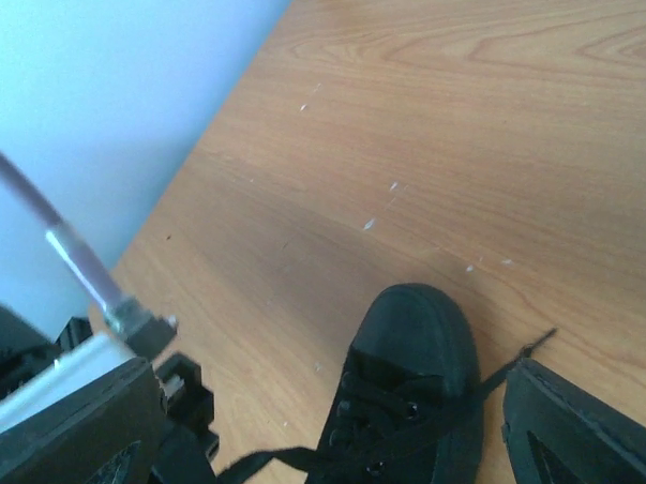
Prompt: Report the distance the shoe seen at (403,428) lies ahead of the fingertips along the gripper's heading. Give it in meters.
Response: Approximately 0.08m.

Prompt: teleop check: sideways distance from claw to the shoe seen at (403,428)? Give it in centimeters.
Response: 4cm to the right.

